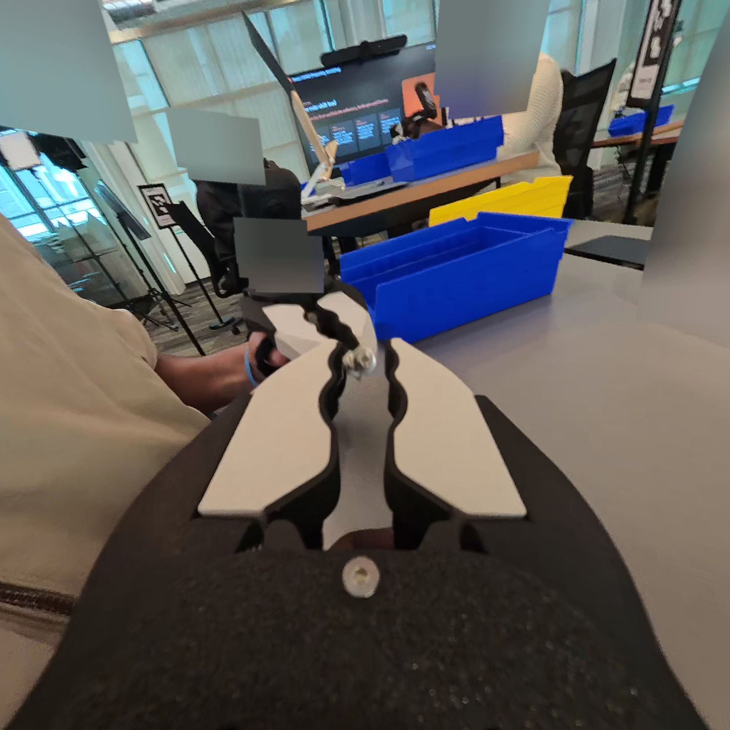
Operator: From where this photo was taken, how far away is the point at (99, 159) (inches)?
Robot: About 140.9 inches.
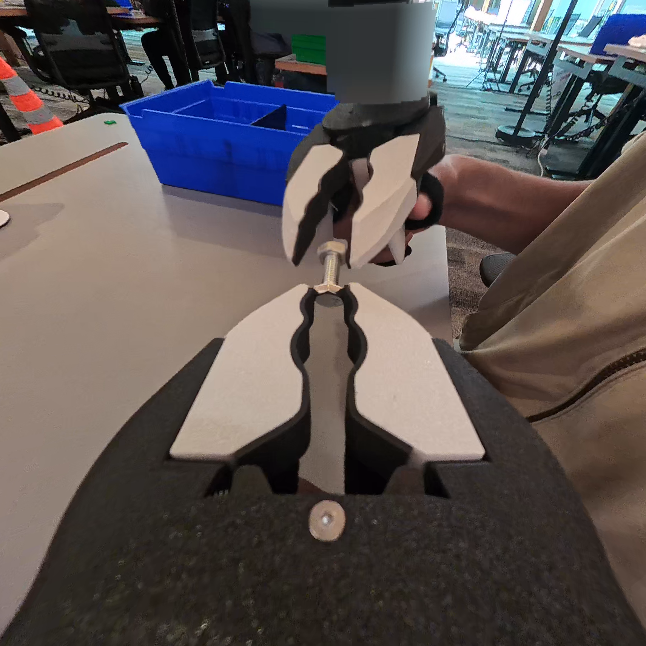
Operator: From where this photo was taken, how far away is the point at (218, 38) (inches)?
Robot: About 118.9 inches.
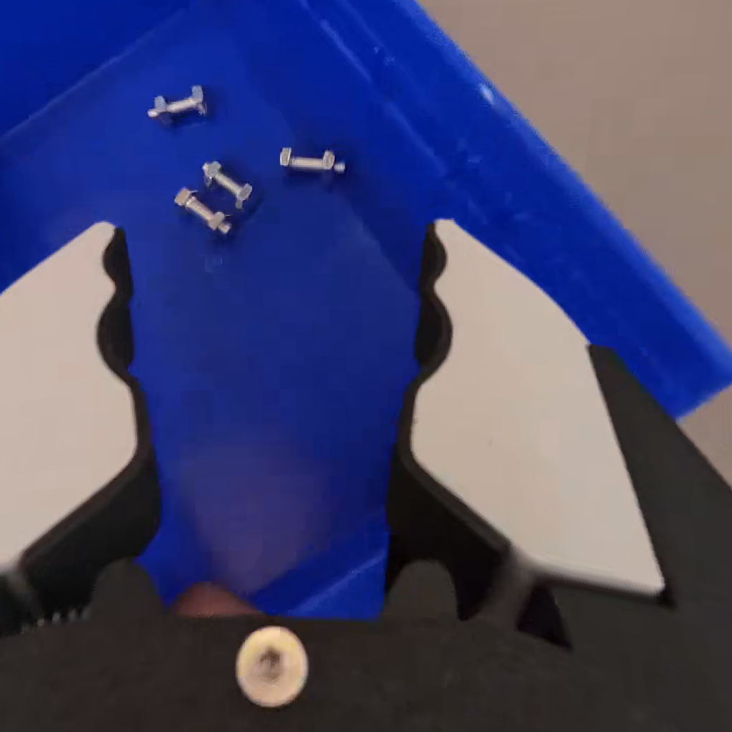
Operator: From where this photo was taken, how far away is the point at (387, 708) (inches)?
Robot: About 2.1 inches.
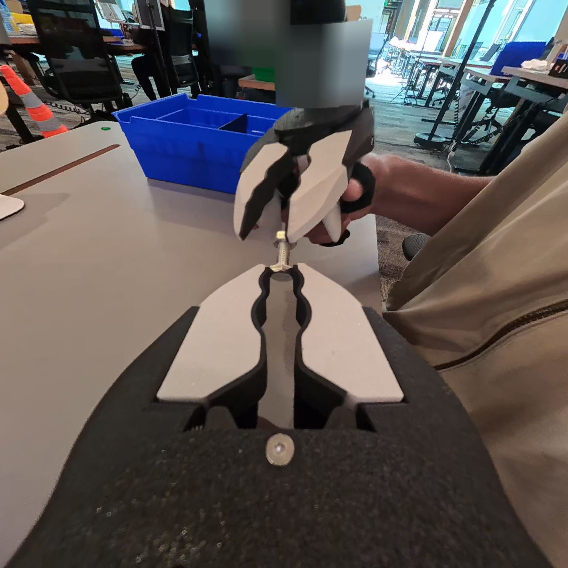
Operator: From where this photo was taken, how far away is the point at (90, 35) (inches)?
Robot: About 75.2 inches.
